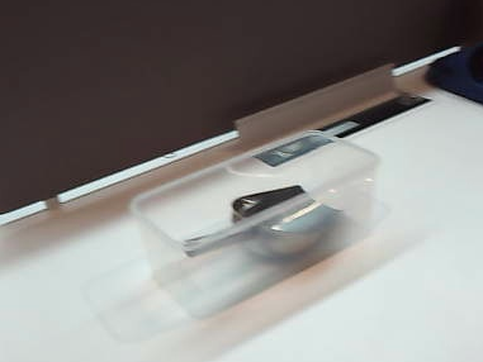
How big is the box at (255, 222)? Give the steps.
Real span: about 28.7 cm
Edges: (151, 263), (375, 176)
Span in pixels = sqrt((375 - 151)^2 + (263 - 176)^2) = 240 px
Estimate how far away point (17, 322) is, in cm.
64.6
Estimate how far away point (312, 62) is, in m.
1.014
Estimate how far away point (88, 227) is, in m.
0.805
